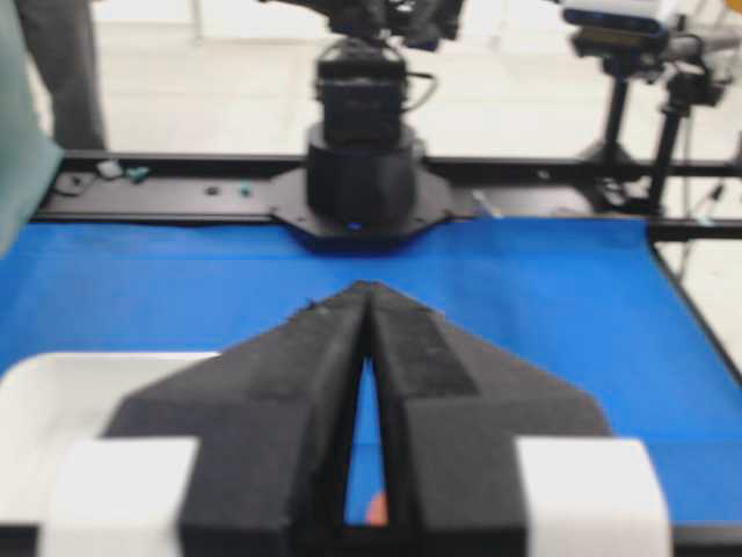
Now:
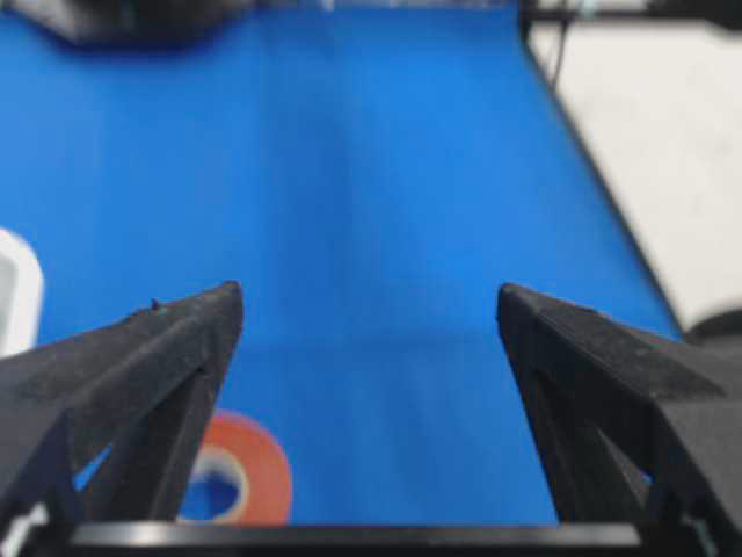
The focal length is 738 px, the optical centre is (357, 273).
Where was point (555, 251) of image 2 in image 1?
[681, 391]
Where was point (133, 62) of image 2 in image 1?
[356, 251]
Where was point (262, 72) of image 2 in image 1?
[448, 261]
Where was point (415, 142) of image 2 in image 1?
[566, 311]
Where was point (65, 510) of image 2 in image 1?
on the gripper
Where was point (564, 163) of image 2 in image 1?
[688, 332]
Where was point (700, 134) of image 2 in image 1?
out of view
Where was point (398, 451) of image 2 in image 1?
hidden
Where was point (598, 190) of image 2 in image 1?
[718, 352]
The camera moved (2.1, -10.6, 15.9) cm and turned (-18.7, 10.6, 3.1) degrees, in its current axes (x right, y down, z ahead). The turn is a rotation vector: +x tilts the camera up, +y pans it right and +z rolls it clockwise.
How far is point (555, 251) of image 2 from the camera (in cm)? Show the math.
In image 1: (681, 391)
Lens distortion: small
With the camera's turn undone = (681, 391) rotated by (18.7, -10.6, -3.1) degrees = (528, 134)
Disparity in y = 134 − 251 = -117 px
Pixels from centre = 134 − 273 = -139 px
Depth = (focal length × move down − pixels from centre × move ahead) ÷ disparity = (738 × (-10.6) − (-139) × 15.9) ÷ (-117) = (-7822.8 − (-2210.1)) ÷ (-117) = -5612.7 ÷ (-117) = 48.0 cm
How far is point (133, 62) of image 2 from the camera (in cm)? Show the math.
In image 1: (356, 251)
Lens distortion: small
With the camera's turn undone = (356, 251) rotated by (18.7, -10.6, -3.1) degrees = (204, -1)
Disparity in x = 204 − 133 = 71 px
Pixels from centre = 204 − 357 = -153 px
Depth = (focal length × move right − pixels from centre × move ahead) ÷ disparity = (738 × 2.1 − (-153) × 15.9) ÷ 71 = (1549.8 − (-2432.7)) ÷ 71 = 3982.5 ÷ 71 = 56.1 cm
